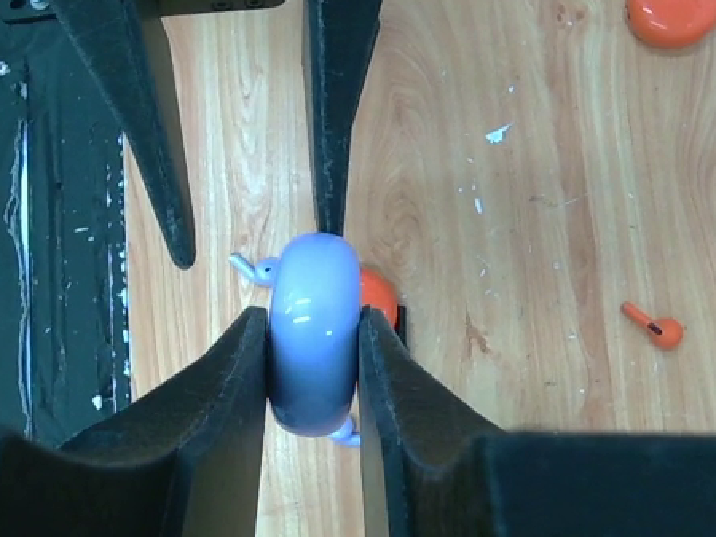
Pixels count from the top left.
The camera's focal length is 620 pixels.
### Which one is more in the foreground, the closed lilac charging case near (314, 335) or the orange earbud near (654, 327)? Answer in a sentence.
Comparing how far the closed lilac charging case near (314, 335) and the orange earbud near (654, 327) are from the camera, the nearer is the closed lilac charging case.

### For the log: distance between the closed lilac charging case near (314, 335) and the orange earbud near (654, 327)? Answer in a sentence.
A straight line from the closed lilac charging case near (314, 335) to the orange earbud near (654, 327) would be 258mm long.

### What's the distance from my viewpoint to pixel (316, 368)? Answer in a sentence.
The z-distance from the camera to pixel (316, 368) is 130mm.

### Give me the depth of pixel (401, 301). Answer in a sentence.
Pixel (401, 301) appears at a camera distance of 355mm.

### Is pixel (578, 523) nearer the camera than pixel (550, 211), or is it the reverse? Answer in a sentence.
Between pixel (578, 523) and pixel (550, 211), the lens is nearest to pixel (578, 523).

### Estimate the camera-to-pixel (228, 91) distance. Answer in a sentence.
Measured from the camera, pixel (228, 91) is 373mm away.

